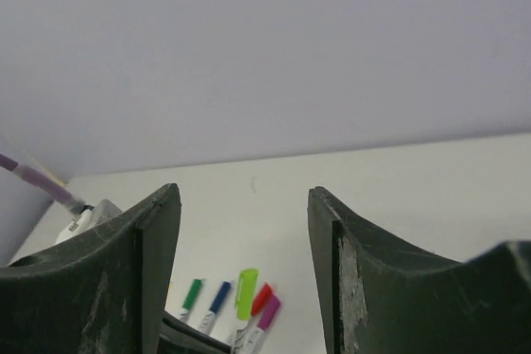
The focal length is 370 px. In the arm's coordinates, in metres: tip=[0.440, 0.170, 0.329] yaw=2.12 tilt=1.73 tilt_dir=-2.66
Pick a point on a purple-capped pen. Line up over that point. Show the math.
Purple-capped pen: pixel (255, 341)
Where the gripper would land: below the image
Gap right in the image: about -0.124 m
Gap up in the image: about 0.077 m
Image right, in the arm's axes = (cos(yaw), sin(yaw)) = (cos(2.12), sin(2.12)) = (-0.522, 0.853)
Image up, in the arm's axes = (-sin(yaw), cos(yaw)) = (-0.853, -0.522)
Move = gap right * image right + gap up * image up = -0.124 * (-0.522, 0.853) + 0.077 * (-0.853, -0.522) = (-0.001, -0.146) m
New position = tip + move = (0.440, 0.170) + (-0.001, -0.146) = (0.439, 0.024) m
Distance to move = sqrt((-0.001)^2 + (-0.146)^2) = 0.146 m
Lined up before the move (within 0.02 m)? 0.146 >= 0.02, so no
